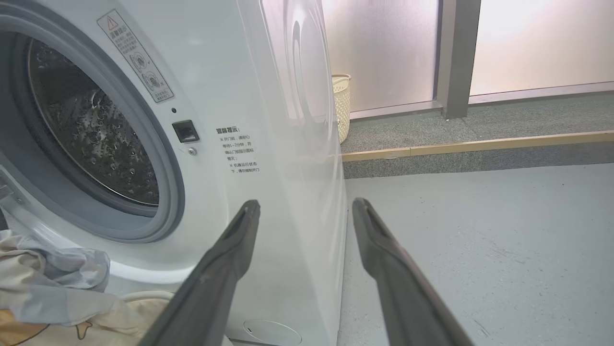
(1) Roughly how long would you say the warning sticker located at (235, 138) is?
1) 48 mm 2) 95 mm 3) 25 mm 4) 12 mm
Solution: 1
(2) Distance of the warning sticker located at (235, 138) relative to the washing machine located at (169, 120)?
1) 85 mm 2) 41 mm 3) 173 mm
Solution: 1
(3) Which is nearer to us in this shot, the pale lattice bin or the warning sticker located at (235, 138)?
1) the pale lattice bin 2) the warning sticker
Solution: 2
